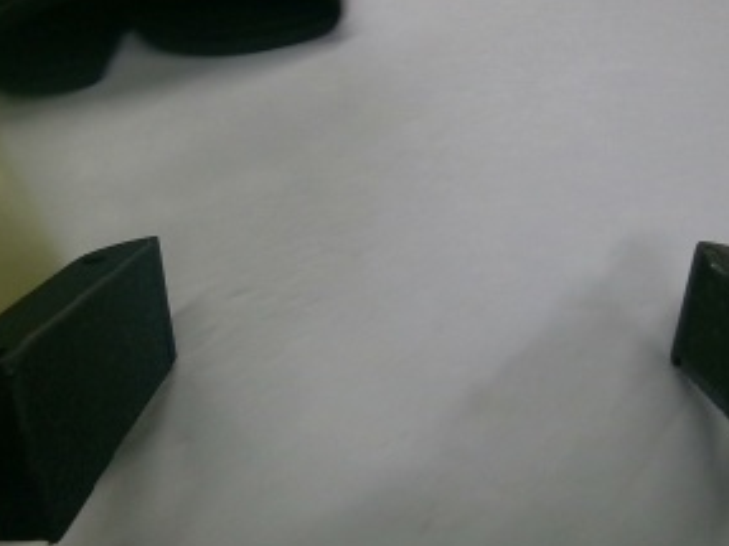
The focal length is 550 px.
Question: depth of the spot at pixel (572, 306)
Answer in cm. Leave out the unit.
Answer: 10.3

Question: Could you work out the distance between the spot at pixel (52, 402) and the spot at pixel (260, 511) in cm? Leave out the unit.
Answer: 4.0

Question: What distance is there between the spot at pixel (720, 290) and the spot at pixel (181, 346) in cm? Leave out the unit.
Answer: 8.9

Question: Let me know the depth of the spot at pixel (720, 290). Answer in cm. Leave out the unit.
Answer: 7.6

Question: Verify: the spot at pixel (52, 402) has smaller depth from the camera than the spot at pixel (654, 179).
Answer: Yes.

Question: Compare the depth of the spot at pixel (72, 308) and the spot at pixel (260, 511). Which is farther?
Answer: spot at pixel (260, 511)

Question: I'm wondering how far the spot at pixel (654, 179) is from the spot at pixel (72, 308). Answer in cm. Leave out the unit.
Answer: 11.0

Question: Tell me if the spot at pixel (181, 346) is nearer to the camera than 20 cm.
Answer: Yes.

